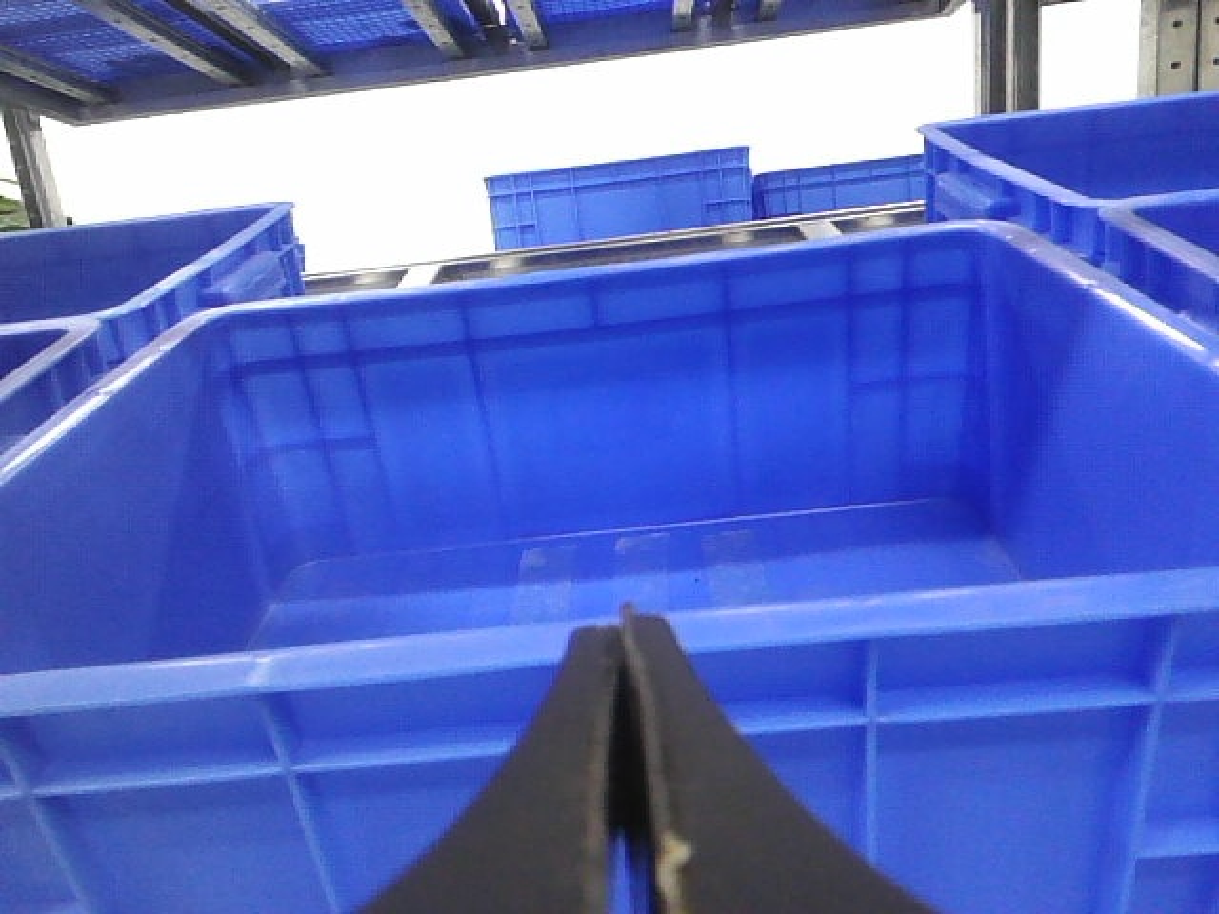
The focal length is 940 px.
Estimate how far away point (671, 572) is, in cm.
51.3
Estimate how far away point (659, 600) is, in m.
0.49
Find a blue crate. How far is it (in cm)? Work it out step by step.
Position in the image: (696, 189)
Endpoints: (492, 214), (749, 183)
Size in the image = √((749 - 492)² + (214 - 183)²) = 259 px
Real size ≈ 42.9 cm
Depth = focal length × real size / size in the image = 940 × 42.9 / 259 = 155.7 cm
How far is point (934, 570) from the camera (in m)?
0.49
